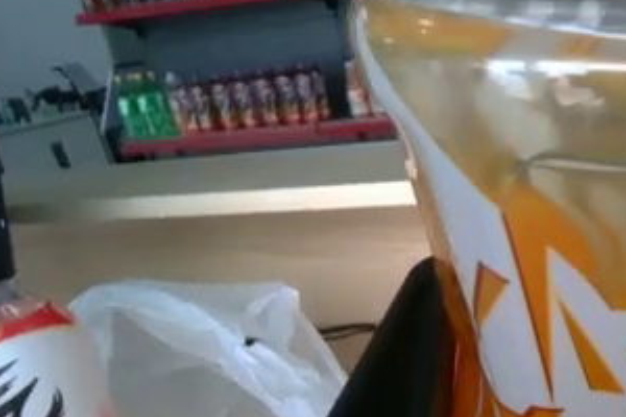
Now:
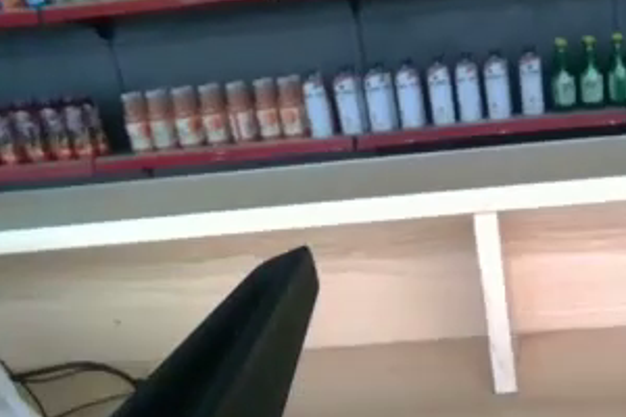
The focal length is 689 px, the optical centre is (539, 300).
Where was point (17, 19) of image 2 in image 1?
out of view
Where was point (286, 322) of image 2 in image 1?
on the gripper
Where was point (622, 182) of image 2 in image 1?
out of view
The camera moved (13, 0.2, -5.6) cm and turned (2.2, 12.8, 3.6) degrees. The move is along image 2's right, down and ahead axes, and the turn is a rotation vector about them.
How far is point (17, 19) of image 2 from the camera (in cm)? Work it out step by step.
In image 1: out of view, so can't triangulate
Depth ≈ 185.9 cm
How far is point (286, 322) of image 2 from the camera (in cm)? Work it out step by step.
In image 1: it moves with the camera, so can't triangulate
Depth ≈ 10.5 cm
